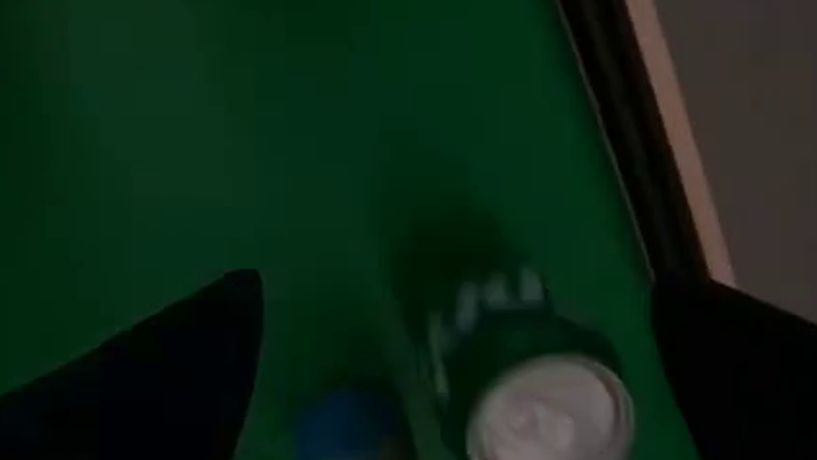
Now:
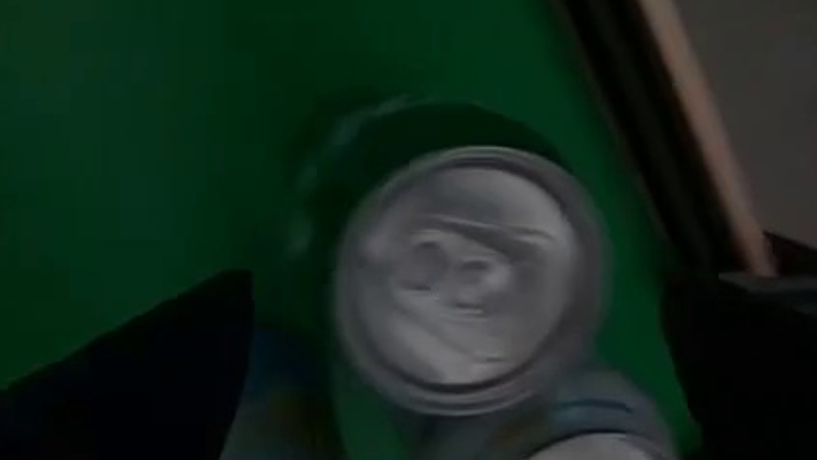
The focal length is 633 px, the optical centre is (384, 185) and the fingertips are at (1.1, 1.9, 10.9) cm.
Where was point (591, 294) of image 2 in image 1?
[621, 440]
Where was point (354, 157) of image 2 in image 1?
[481, 345]
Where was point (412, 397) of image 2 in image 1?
out of view
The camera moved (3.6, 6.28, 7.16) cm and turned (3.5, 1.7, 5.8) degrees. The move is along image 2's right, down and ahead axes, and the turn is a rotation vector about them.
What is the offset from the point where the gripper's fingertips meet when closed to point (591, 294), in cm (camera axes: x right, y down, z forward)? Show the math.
Match in image 1: (621, 440)
Lens distortion: small
Corrected for the turn = (621, 440) rotated by (-3.5, -1.7, -5.8) degrees = (632, 458)
Disparity in y = 458 - 294 = 164 px
Pixels from centre = 458 - 185 = 273 px
Depth = (focal length · move down - pixels from centre · move ahead) / disparity = (633 · 6.28 - 273 · 7.16) / 164 = (3975.24 - 1954.68) / 164 = 2020.56 / 164 = 12.3 cm
Right of the camera = (x - centre x) · depth / focal length = (591 - 384) · 12.3 / 633 = 4.0 cm
Down from the camera = (y - centre y) · depth / focal length = (294 - 185) · 12.3 / 633 = 2.1 cm
From the fingertips = (right, down, depth) - fingertips = (4.0, 2.1, 12.3) - (1.1, 1.9, 10.9) = (2.9, 0.2, 1.4) cm
Between the fingers? maybe
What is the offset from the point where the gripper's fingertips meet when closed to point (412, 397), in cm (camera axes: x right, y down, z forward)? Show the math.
Match in image 1: out of view, so can't triangulate
Estimated depth ≈ 12.2 cm
Right of the camera = (x - centre x) · depth / focal length = (412 - 384) · 12.2 / 633 = 0.5 cm
Down from the camera = (y - centre y) · depth / focal length = (397 - 185) · 12.2 / 633 = 4.1 cm
From the fingertips = (right, down, depth) - fingertips = (0.5, 4.1, 12.2) - (1.1, 1.9, 10.9) = (-0.6, 2.2, 1.3) cm
Between the fingers? no
